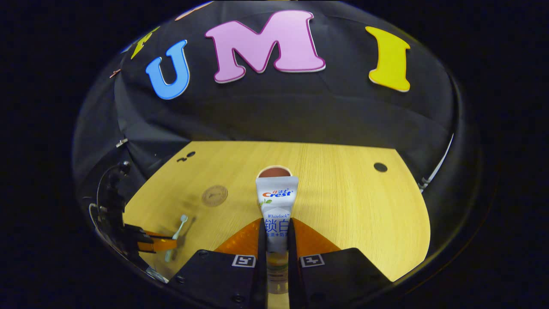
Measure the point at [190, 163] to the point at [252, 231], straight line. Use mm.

598 millimeters.

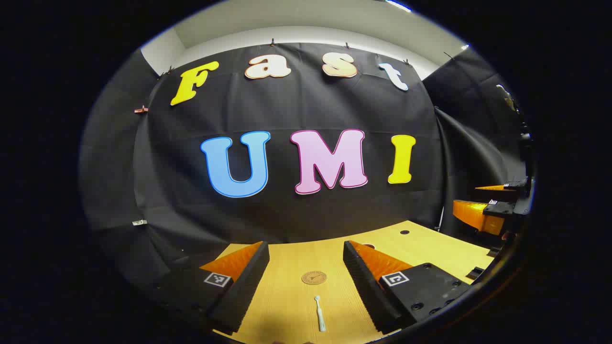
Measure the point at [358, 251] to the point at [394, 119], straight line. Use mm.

856 millimeters.

